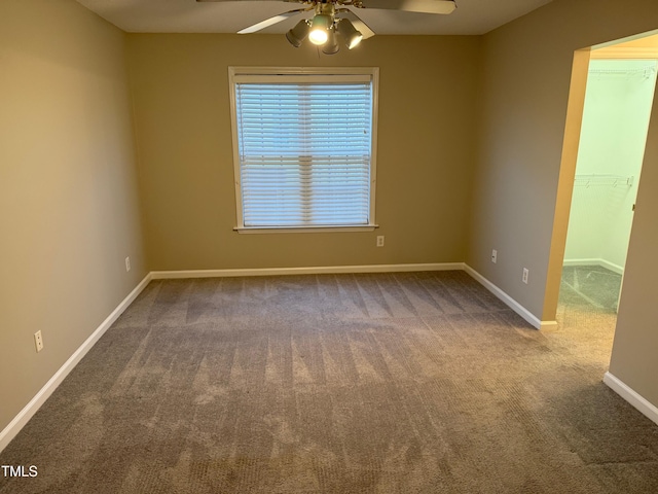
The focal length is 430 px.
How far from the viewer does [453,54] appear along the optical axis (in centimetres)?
422

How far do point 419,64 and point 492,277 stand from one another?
86.0 inches

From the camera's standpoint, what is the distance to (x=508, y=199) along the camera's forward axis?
3.77 metres

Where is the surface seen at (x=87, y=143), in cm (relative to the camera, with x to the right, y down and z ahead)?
(-174, -75, 312)

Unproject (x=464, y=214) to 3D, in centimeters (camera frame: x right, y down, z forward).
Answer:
(146, -35, 464)

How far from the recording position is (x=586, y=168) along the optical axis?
15.3 feet

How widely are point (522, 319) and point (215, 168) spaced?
3129 millimetres

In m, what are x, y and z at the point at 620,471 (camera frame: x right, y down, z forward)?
(1.29, 1.00, 1.91)

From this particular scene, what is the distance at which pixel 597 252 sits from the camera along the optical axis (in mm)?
4945

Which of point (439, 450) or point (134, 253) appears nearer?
point (439, 450)

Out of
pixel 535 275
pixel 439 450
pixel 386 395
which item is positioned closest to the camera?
pixel 439 450

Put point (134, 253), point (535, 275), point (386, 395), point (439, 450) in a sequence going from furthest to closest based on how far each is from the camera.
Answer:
point (134, 253) → point (535, 275) → point (386, 395) → point (439, 450)

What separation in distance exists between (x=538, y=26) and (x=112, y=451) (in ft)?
12.6

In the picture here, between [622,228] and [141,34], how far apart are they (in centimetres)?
524

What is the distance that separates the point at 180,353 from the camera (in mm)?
2969

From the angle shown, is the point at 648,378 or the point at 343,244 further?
the point at 343,244

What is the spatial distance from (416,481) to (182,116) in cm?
367

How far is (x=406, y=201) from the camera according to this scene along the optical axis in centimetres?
454

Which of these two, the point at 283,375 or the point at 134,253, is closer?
the point at 283,375

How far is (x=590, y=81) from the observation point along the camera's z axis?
14.6 feet

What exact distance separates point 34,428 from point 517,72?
4.07m

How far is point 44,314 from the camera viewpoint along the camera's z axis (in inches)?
98.3

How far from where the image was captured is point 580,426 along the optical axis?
87.1 inches
